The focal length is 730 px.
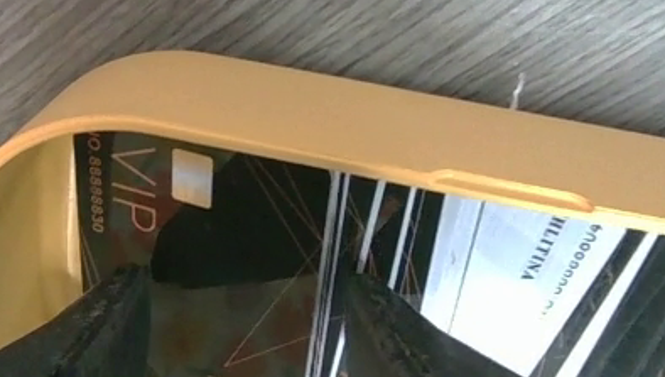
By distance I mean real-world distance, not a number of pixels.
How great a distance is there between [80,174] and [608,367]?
119mm

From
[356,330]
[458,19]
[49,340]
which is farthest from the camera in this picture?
[458,19]

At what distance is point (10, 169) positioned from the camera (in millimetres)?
139

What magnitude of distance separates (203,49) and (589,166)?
7.9 centimetres

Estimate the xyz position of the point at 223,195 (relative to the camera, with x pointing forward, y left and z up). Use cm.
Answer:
(14.4, 2.2, -0.1)

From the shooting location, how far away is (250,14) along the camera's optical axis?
5.82 inches

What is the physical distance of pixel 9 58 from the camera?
0.155 m

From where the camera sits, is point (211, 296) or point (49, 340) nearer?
point (49, 340)

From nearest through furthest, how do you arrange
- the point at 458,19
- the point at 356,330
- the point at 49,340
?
the point at 49,340
the point at 356,330
the point at 458,19

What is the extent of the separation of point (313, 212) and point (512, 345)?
2.09 inches

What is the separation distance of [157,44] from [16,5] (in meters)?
0.032

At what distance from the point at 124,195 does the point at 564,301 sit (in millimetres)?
93

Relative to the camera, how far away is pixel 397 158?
12.1 cm

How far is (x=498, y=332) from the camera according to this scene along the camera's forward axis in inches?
6.20

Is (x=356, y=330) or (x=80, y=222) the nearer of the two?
(x=356, y=330)

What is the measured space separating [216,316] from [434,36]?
7.4 cm

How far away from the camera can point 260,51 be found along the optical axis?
152 mm

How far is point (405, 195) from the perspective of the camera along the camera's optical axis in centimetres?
14.1

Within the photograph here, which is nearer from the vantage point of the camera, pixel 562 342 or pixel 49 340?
pixel 49 340

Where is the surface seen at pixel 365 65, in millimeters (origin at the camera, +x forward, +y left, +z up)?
(152, -6, 25)

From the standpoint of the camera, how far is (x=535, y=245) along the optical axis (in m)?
0.146

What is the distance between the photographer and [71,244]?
167mm

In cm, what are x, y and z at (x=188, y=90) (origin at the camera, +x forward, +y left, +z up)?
(13.2, 2.7, 1.8)
